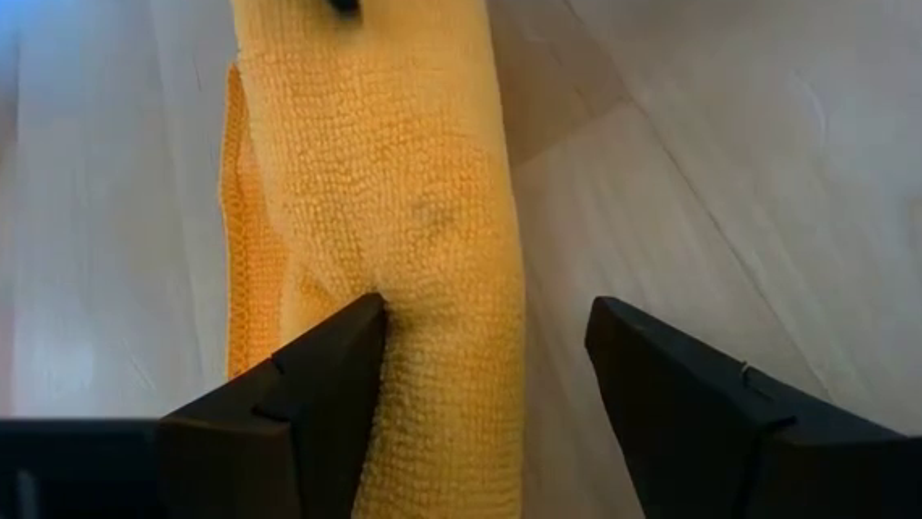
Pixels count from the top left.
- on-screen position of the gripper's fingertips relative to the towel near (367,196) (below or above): Below
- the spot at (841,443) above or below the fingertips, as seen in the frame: Below
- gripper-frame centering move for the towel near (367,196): Left by 2.6 cm / up by 2.6 cm
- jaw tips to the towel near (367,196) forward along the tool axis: 0.7 cm
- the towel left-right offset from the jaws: Left by 2.6 cm
